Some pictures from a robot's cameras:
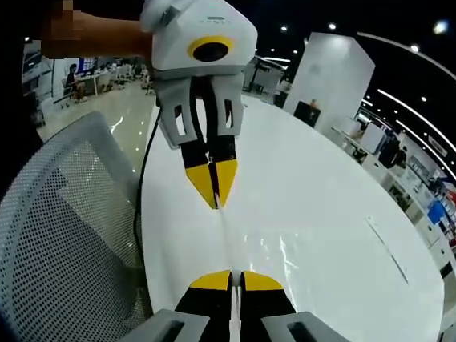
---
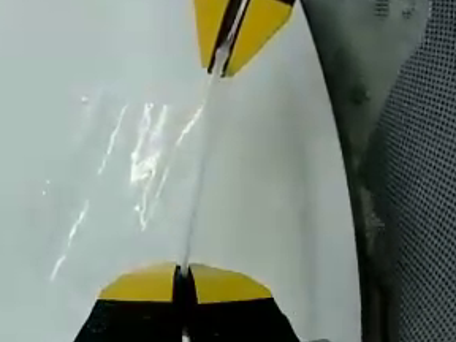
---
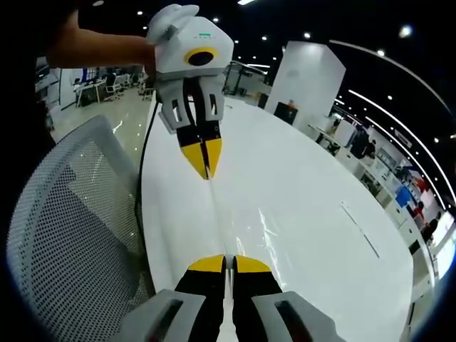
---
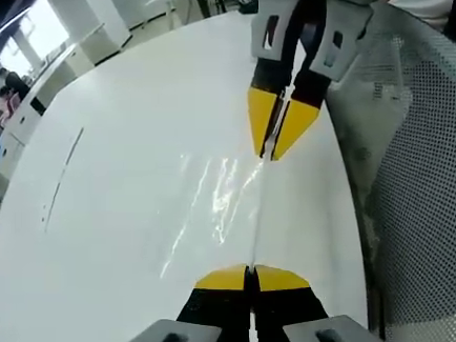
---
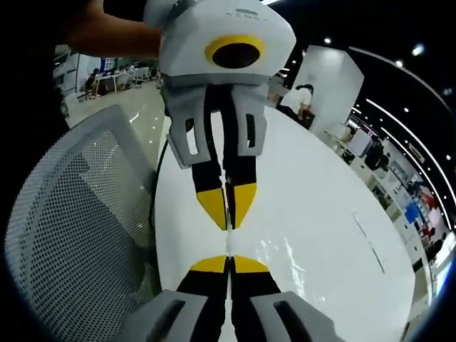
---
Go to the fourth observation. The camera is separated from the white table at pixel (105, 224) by 12.4 inches.
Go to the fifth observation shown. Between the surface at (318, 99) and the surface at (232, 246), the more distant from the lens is the surface at (318, 99).
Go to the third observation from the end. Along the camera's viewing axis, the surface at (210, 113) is 6.7 inches out.
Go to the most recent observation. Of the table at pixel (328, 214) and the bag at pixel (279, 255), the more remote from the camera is the table.
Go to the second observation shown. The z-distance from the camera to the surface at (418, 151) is 8.1 inches.
